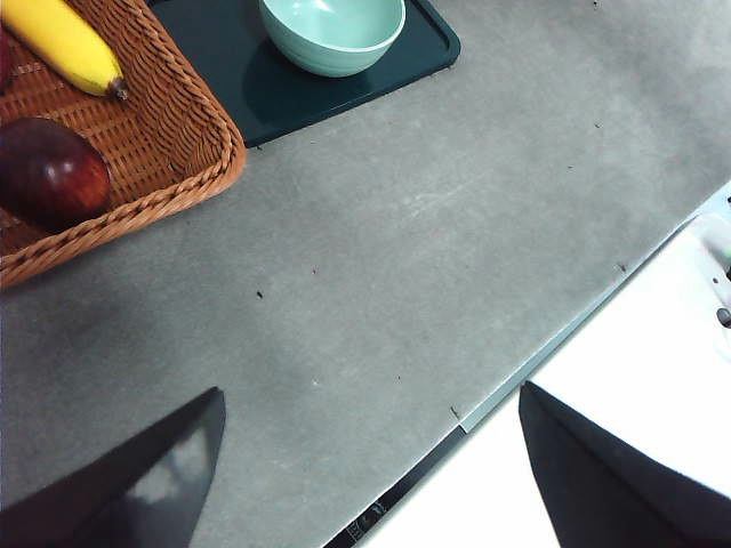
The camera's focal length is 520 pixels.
Q: Where is the plum near (51, 172) vertically relative to where my hand is pointing, in the wrist camera image (inches)?
A: The plum near (51, 172) is 1.0 inches up.
Q: How far into the scene is the plum near (51, 172), counting from the camera (inches)?
A: It's 11.0 inches away.
Q: How far laterally do the gripper fingers have to travel to be aligned with the plum near (51, 172) (inches)?
A: For the plum near (51, 172): 6.8 inches left.
